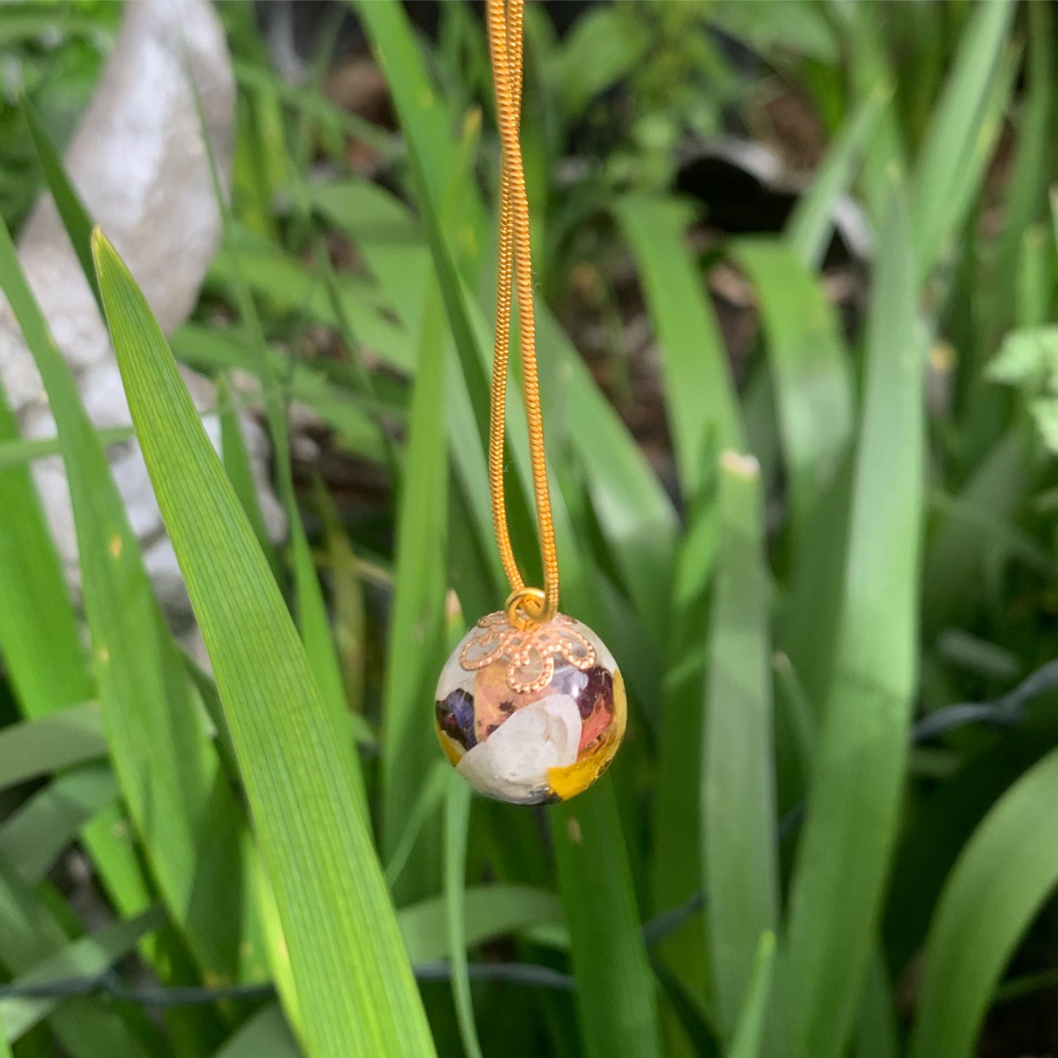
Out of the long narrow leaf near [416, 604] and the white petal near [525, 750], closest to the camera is the white petal.
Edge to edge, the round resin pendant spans 0.021 m.
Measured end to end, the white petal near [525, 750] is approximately 0.014 m.
